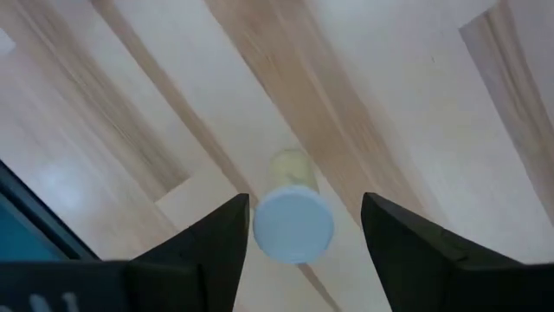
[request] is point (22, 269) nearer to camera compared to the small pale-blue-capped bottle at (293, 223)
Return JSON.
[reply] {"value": true}
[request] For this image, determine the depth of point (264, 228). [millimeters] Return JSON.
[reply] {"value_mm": 89}
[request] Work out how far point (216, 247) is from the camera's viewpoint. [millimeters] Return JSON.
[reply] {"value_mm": 67}
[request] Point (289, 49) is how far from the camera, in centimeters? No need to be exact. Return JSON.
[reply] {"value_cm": 13}
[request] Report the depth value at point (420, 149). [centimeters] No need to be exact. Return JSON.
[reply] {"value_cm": 14}
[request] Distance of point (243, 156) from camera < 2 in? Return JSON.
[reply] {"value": false}
